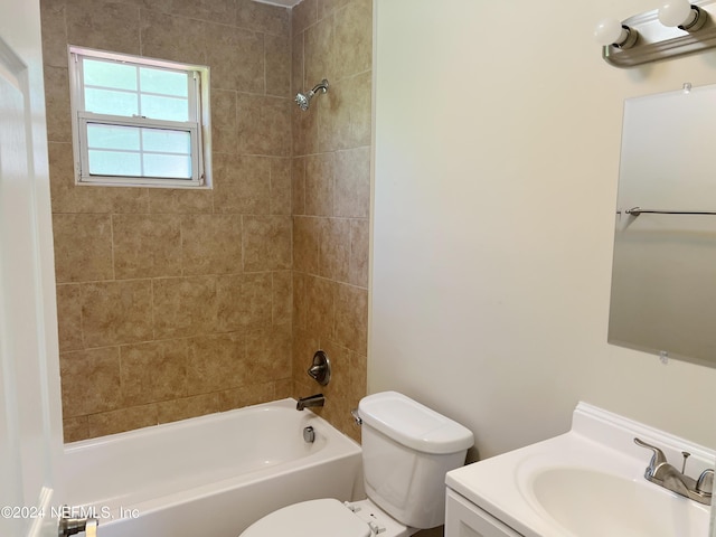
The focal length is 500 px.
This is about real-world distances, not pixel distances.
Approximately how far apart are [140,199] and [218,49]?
88cm

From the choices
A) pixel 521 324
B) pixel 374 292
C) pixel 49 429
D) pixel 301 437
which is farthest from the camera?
pixel 301 437

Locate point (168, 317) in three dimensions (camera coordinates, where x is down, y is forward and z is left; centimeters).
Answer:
(26, 265, 100)

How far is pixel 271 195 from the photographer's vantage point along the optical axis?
285cm

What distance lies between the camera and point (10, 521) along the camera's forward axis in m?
0.60

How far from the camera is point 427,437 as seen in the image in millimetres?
1644

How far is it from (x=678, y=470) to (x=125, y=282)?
237 cm

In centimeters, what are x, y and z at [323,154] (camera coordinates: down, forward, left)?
(-58, 257, 17)

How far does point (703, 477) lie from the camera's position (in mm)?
1086

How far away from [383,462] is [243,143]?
1.81 meters

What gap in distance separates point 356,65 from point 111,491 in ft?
7.70

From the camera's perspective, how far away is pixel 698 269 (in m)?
1.15

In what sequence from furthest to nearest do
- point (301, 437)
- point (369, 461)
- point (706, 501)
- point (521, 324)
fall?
point (301, 437)
point (369, 461)
point (521, 324)
point (706, 501)

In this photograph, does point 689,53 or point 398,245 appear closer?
point 689,53

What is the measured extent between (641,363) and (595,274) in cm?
25

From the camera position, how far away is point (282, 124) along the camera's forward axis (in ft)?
9.36

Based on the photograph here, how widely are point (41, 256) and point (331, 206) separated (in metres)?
1.78

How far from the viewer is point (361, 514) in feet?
6.15

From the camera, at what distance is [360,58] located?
2.24 metres

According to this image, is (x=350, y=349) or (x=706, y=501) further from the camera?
(x=350, y=349)

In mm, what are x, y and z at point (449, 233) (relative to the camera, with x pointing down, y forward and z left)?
(-127, 1807, -327)

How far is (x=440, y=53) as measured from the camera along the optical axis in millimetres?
1809

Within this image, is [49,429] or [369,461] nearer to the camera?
[49,429]
